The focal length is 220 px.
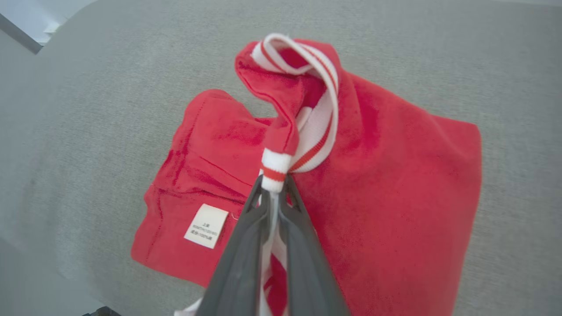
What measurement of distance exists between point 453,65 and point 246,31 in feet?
0.800

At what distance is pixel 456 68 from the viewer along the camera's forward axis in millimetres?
208

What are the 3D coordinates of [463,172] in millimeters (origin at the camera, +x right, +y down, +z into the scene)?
(144, -3, 167)

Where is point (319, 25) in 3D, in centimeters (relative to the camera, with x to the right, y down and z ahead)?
(4.7, -18.6, 26.3)

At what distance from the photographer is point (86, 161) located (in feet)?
0.841

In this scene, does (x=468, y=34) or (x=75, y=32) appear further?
(x=75, y=32)

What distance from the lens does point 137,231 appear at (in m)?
0.205

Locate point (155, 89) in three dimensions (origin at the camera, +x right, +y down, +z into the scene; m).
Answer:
(-0.158, -0.109, 0.267)

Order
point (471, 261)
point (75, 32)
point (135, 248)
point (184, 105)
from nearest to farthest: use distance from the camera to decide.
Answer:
1. point (471, 261)
2. point (135, 248)
3. point (184, 105)
4. point (75, 32)

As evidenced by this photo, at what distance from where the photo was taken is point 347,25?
25.6 centimetres

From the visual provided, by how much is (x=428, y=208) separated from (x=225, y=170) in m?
0.163

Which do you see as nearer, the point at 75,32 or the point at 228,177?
the point at 228,177

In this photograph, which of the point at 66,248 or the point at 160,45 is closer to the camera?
the point at 66,248

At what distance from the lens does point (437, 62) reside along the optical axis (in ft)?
0.701

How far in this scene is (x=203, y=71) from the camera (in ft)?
0.863

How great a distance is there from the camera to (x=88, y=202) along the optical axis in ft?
0.789

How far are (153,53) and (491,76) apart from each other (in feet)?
1.317

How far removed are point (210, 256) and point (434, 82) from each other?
26.3 centimetres

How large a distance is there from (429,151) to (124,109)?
0.335m

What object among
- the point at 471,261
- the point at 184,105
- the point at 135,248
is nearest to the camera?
the point at 471,261

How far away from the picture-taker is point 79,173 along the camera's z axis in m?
0.254

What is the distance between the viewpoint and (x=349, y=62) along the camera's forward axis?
23.0 centimetres

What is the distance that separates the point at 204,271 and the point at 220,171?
3.37 inches
